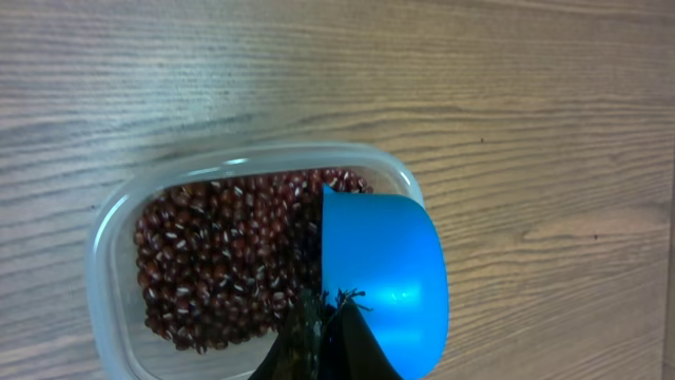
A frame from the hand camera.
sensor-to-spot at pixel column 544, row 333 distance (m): 0.349
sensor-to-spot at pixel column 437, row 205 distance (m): 0.281
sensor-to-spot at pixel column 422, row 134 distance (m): 0.269
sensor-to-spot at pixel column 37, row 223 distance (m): 0.182
